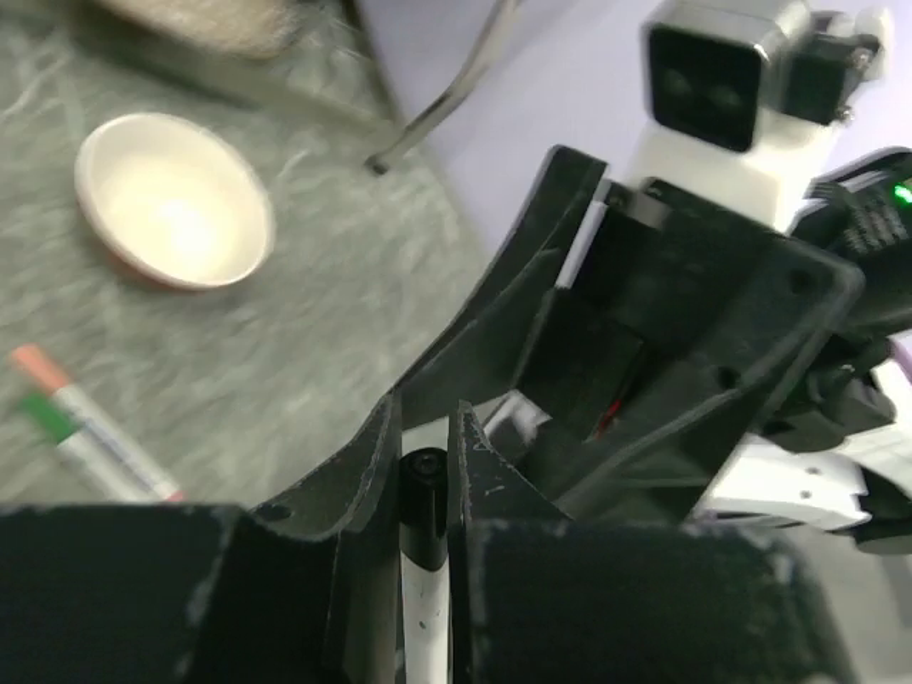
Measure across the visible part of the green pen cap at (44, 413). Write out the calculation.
Physical size ≈ 3.1 cm
Edge pixels: (26, 395), (67, 436)
Size in the image = √((67 - 26)² + (436 - 395)²) = 58 px
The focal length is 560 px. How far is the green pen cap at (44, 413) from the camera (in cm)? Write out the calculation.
Distance from the camera = focal length · physical size / size in the image = 560 · 3.1 / 58 = 29.9 cm
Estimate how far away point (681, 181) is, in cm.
17.9
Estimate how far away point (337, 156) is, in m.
0.56
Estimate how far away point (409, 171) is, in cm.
64.1
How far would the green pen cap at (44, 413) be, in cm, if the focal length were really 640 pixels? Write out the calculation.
Distance from the camera = focal length · physical size / size in the image = 640 · 3.1 / 58 = 34.2 cm
